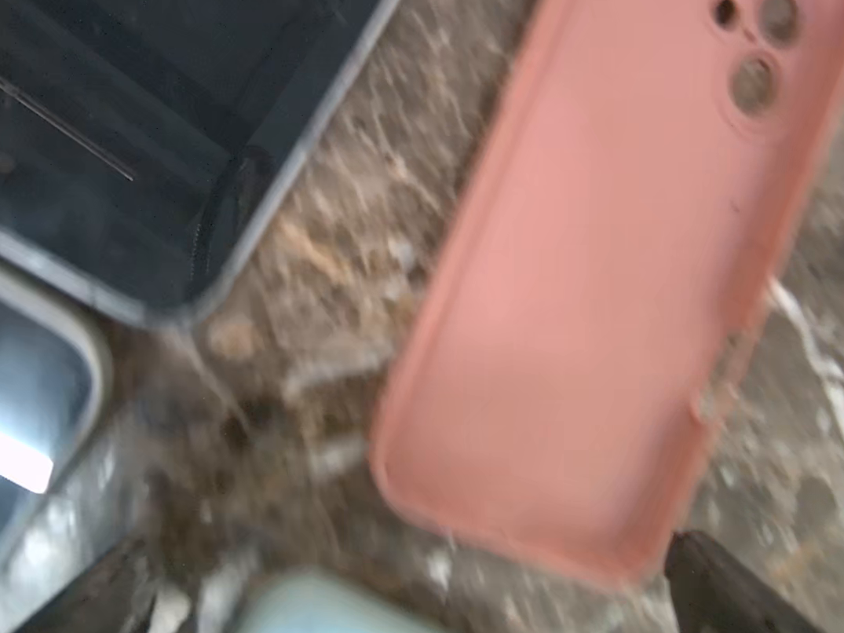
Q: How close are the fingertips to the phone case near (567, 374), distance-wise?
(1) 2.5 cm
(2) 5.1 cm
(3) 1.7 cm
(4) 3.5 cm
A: 2
